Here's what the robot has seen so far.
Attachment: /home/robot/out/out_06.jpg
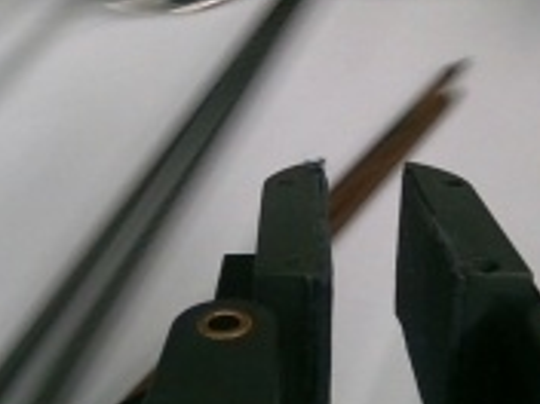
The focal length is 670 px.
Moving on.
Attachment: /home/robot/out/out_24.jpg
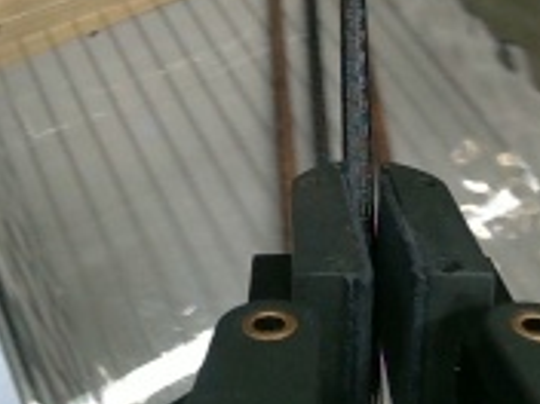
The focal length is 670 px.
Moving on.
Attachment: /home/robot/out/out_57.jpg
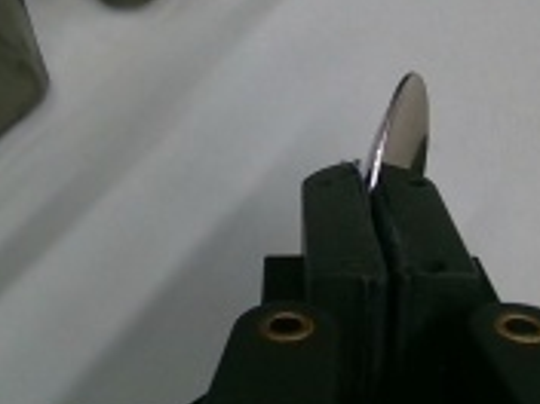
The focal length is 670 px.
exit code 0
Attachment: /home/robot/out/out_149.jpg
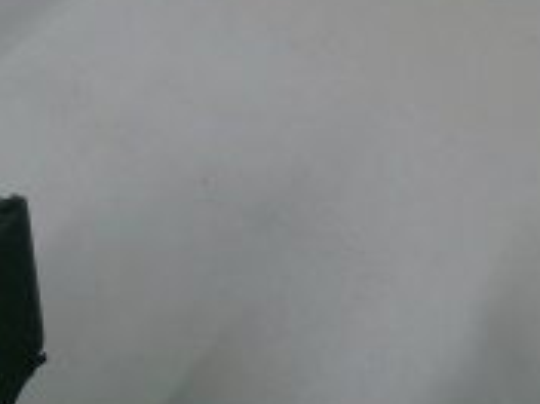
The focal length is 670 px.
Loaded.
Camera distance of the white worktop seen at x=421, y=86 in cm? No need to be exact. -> 18 centimetres
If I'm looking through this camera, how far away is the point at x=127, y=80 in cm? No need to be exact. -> 17 centimetres
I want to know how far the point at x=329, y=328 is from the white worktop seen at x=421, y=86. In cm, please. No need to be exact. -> 8 centimetres
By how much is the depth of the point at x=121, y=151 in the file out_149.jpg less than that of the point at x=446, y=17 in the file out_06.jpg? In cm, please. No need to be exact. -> 7 centimetres
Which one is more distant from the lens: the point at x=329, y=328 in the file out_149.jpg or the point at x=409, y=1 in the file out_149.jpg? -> The point at x=409, y=1 in the file out_149.jpg
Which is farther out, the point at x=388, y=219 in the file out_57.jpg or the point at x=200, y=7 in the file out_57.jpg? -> The point at x=200, y=7 in the file out_57.jpg
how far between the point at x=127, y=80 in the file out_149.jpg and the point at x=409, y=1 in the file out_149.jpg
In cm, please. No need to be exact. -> 9 centimetres
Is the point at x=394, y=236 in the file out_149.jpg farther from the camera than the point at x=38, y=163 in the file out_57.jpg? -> No
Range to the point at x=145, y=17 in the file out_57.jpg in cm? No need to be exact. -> 20 centimetres
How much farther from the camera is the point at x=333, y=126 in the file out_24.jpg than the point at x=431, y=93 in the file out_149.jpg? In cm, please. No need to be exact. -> 5 centimetres
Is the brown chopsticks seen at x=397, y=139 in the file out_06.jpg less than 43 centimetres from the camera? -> Yes
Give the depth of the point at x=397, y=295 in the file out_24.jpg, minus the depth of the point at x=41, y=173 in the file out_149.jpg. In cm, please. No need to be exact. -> -7 centimetres
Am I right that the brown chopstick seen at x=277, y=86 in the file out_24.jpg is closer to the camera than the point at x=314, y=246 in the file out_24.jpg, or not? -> No
